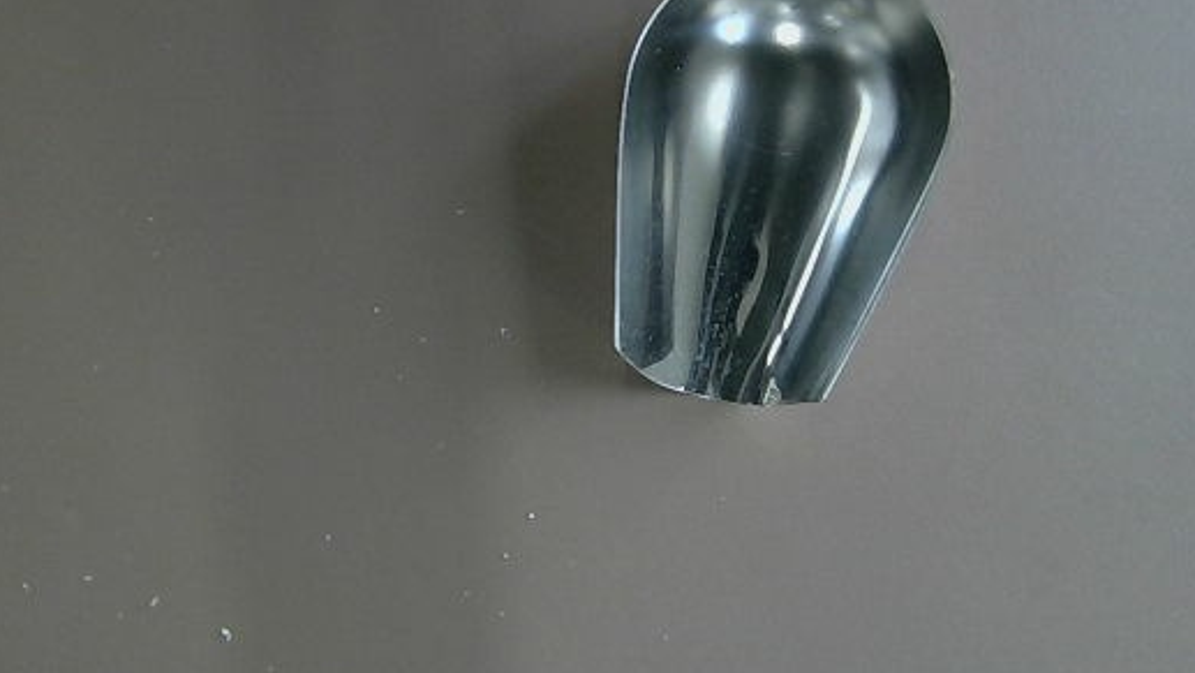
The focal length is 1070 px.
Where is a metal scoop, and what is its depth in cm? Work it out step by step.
Location: (787, 91)
Edge pixels: (639, 42), (944, 57)
Size in the image = sqrt((944 - 639)^2 + (57 - 42)^2) = 305 px
Actual size: about 9.0 cm
Distance = focal length * actual size / size in the image = 1070 * 9.0 / 305 = 31.6 cm
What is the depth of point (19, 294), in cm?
36.6
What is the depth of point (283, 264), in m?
0.364
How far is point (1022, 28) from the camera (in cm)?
35.5
